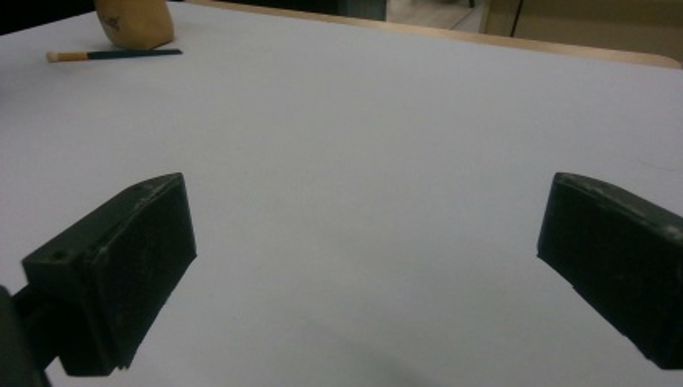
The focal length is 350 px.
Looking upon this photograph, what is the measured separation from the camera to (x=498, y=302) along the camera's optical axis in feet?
0.507

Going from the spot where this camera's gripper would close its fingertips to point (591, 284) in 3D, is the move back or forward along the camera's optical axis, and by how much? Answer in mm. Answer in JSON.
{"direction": "back", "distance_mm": 40}

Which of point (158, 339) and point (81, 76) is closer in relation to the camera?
point (158, 339)

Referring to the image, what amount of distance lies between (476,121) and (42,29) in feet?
2.052

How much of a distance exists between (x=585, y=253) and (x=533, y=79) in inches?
11.88

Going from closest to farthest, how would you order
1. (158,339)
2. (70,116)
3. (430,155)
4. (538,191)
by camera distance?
(158,339) < (538,191) < (430,155) < (70,116)

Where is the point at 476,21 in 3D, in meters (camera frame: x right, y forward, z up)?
(1.042, 2.689, 1.324)

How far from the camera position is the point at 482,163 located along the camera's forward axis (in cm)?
23.1

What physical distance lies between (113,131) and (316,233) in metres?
0.208

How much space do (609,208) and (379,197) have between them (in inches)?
5.77

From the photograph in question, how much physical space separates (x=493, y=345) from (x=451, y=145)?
0.144m

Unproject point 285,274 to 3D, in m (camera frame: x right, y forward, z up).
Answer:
(-0.027, 0.172, -0.040)

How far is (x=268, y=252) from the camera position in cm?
18.4

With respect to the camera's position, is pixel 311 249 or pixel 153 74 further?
pixel 153 74

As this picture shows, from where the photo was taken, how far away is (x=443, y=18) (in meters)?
2.803

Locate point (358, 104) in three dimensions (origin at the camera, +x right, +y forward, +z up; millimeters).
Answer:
(15, 300, 76)

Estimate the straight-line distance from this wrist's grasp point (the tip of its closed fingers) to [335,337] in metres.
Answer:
0.065

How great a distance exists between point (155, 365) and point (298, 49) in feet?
1.171

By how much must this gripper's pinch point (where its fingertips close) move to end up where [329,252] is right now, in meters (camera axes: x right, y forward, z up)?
(-0.015, 0.069, -0.024)

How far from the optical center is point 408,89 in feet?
1.039

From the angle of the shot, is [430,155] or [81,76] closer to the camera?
[430,155]

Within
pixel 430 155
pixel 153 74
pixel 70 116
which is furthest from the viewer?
pixel 153 74

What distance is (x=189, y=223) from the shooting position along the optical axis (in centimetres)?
8.7

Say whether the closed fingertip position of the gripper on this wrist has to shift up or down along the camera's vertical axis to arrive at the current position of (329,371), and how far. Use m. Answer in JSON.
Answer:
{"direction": "down", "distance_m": 0.063}

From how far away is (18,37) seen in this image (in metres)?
0.486

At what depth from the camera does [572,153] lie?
233 mm

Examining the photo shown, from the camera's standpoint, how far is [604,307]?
7.0 centimetres
